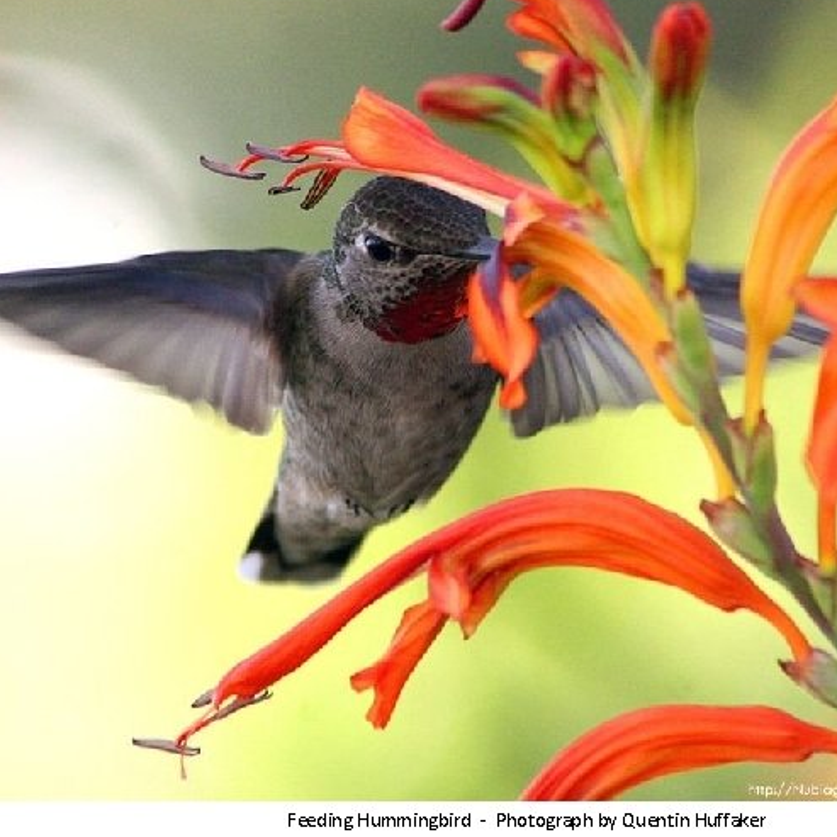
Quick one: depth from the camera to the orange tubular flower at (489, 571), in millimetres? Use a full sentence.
The orange tubular flower at (489, 571) has a depth from the camera of 261 millimetres.
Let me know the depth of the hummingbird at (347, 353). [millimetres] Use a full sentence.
The distance from the camera to the hummingbird at (347, 353) is 329 millimetres.
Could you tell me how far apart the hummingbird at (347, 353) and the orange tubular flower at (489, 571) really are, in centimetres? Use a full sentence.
Between the hummingbird at (347, 353) and the orange tubular flower at (489, 571), the distance is 7.6 centimetres.
